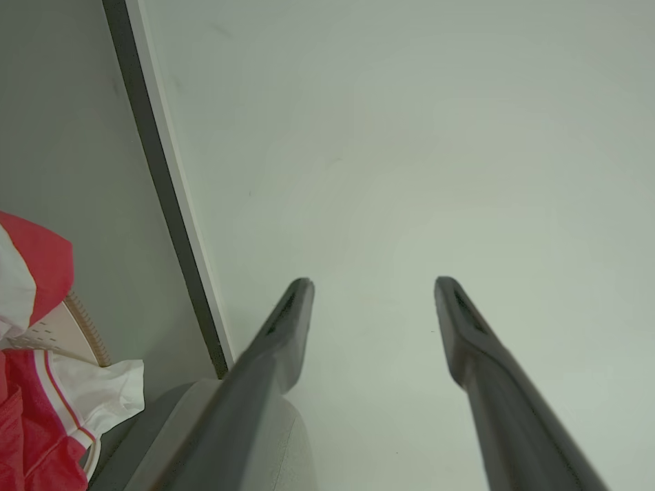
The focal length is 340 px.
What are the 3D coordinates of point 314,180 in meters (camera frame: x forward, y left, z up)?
(0.666, 0.023, 0.127)

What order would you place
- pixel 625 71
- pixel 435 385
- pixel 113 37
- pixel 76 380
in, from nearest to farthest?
pixel 76 380 → pixel 625 71 → pixel 113 37 → pixel 435 385

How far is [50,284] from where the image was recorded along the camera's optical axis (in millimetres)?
348

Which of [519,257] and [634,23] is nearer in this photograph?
[634,23]

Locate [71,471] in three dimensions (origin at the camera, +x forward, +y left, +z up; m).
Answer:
(0.374, 0.281, -0.249)

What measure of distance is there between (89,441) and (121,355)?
0.943 feet

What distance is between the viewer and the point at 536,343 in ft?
2.480

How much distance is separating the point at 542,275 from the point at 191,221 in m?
0.761

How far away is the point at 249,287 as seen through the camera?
828mm

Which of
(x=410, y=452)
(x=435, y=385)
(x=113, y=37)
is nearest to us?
(x=113, y=37)

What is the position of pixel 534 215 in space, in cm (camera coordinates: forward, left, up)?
(61.3, -40.2, 5.9)

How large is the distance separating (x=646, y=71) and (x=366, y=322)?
2.316ft

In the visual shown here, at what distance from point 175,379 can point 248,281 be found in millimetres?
293

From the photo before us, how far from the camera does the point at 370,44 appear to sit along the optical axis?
53.8cm

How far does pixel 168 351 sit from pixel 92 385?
1.293 feet

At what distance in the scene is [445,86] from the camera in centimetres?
54.3

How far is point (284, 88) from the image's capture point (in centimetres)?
59.6

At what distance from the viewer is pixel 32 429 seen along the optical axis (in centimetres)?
37.6

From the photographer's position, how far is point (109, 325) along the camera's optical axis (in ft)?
2.078

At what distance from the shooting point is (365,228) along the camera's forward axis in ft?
2.279

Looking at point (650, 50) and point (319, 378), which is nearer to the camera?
point (650, 50)

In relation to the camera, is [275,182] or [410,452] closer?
[275,182]

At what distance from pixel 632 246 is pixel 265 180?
746 mm
